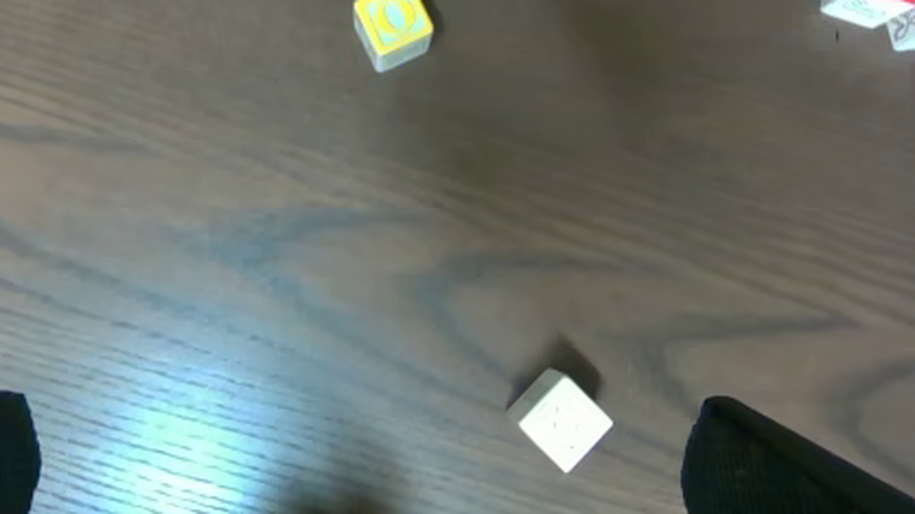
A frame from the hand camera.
<question>Looking at the image, is the block at pixel (554,412) situated on the gripper's left or right?</question>
<answer>Hmm, right.</answer>
<question>Along the gripper's pointing direction, how far is the fingertip plane from the block at pixel (554,412)?</question>
<answer>16.4 cm in the pointing direction.</answer>
